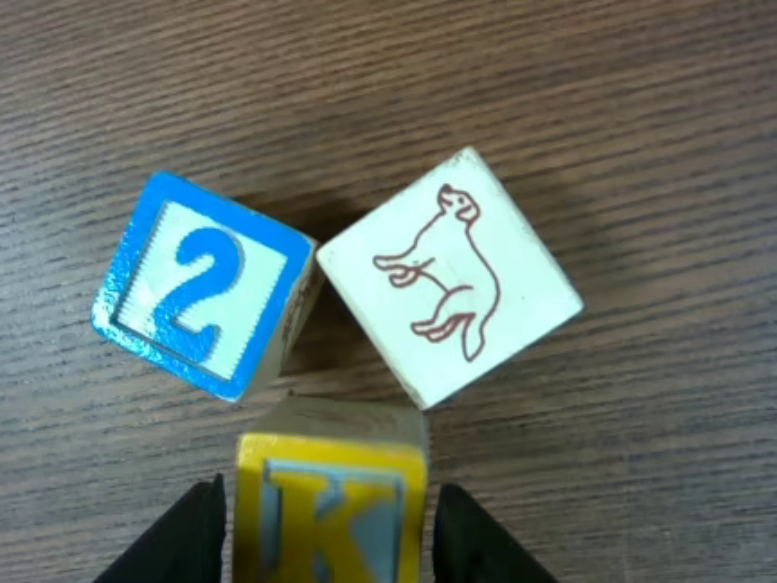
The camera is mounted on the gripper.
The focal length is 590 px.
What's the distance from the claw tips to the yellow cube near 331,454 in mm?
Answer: 14 mm
